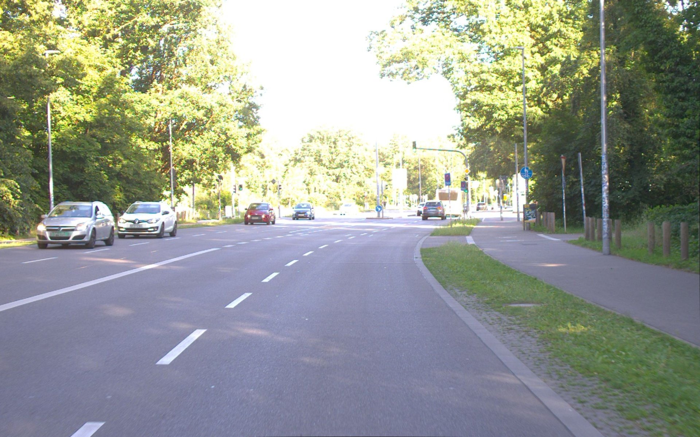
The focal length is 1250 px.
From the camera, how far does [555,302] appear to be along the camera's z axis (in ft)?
58.0

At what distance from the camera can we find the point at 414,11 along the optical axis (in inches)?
2905

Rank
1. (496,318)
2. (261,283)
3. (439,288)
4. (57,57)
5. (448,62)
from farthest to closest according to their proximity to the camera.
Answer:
(448,62) > (57,57) > (261,283) > (439,288) > (496,318)

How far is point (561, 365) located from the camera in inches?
458

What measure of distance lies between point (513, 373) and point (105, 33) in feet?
234

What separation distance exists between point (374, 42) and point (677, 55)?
41362 millimetres

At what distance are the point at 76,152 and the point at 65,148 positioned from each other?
80 centimetres

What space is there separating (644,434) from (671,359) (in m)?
3.50

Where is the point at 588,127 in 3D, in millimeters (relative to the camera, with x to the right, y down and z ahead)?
(10724, -3840, 55654)

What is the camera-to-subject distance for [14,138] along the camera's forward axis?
53.0 metres

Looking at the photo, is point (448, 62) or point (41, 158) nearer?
point (41, 158)

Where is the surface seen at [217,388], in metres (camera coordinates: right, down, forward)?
(-1.06, 1.40, 10.08)

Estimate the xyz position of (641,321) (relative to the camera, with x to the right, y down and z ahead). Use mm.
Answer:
(3470, 1258, 14743)

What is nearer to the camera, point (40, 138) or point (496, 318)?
point (496, 318)

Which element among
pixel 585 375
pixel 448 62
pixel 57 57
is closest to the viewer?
pixel 585 375

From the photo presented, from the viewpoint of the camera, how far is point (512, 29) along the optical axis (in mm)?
71332

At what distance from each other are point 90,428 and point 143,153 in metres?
69.6

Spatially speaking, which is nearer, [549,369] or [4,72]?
[549,369]

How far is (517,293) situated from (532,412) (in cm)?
1034

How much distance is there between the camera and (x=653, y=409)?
358 inches

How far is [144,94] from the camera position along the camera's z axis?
259 ft

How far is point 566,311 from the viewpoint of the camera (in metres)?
16.2

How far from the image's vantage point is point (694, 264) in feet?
84.7
